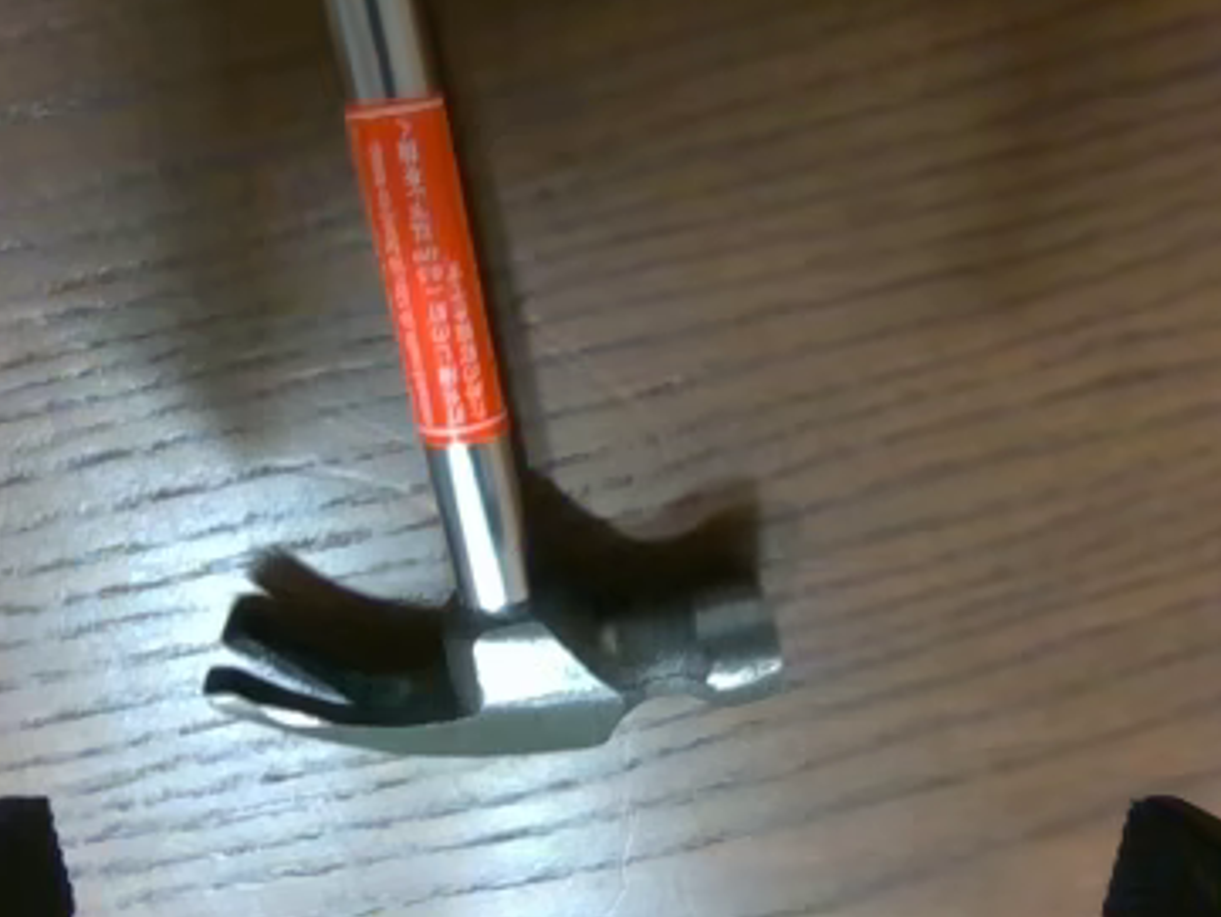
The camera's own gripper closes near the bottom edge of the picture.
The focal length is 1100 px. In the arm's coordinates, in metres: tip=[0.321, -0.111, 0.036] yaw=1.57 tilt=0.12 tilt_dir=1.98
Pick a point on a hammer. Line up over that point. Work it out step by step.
Hammer: at (509, 675)
Where the gripper would land: (544, 673)
Error right in the picture ~ -0.005 m
Error up in the picture ~ 0.000 m
Picture right, in the arm's axes = (cos(yaw), sin(yaw)) = (cos(1.57), sin(1.57)) = (0.001, 1.000)
Picture up, in the arm's axes = (-sin(yaw), cos(yaw)) = (-1.000, 0.001)
Move = error right * picture right + error up * picture up = -0.005 * (0.001, 1.000) + 0.000 * (-1.000, 0.001) = (0.000, -0.005) m
Goal = tip + move = (0.321, -0.111) + (0.000, -0.005) = (0.321, -0.116) m
Distance to move = sqrt(0.000**2 + (-0.005)**2) = 0.005 m
Already lined up (within 0.02 m)? 0.005 < 0.02, so yes
